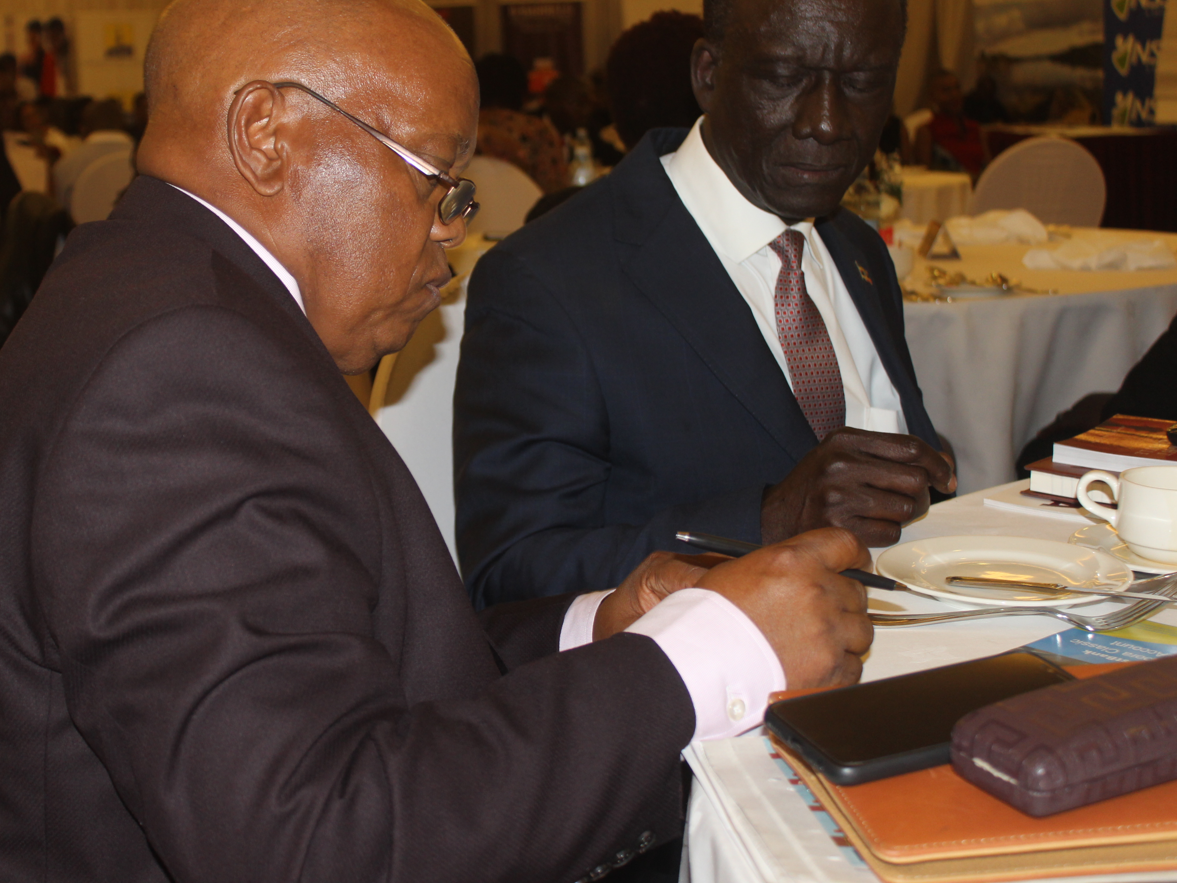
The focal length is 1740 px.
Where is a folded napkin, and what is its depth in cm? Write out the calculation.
Pixel: (997, 228)
Endpoints: (948, 228), (1047, 229)
Size in the image = sqrt((1047 - 948)**2 + (229 - 228)**2) = 99 px
True size ~ 17.1 cm
Depth = focal length * true size / size in the image = 1740 * 17.1 / 99 = 300.5 cm
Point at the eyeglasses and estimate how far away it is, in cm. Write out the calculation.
Pixel: (453, 187)
Endpoints: (286, 80), (476, 211)
Size in the image = sqrt((476 - 286)**2 + (211 - 80)**2) = 231 px
True size ~ 13.5 cm
Depth = focal length * true size / size in the image = 1740 * 13.5 / 231 = 101.7 cm
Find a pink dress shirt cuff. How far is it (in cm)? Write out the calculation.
Pixel: (716, 660)
Endpoints: (671, 596), (759, 723)
Size in the image = sqrt((759 - 671)**2 + (723 - 596)**2) = 155 px
True size ~ 7.9 cm
Depth = focal length * true size / size in the image = 1740 * 7.9 / 155 = 88.7 cm
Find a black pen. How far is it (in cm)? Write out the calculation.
Pixel: (745, 550)
Endpoints: (675, 535), (907, 590)
Size in the image = sqrt((907 - 675)**2 + (590 - 535)**2) = 238 px
True size ~ 15.4 cm
Depth = focal length * true size / size in the image = 1740 * 15.4 / 238 = 112.6 cm
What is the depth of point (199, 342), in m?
0.835
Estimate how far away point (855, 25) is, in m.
1.426
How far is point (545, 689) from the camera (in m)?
0.860
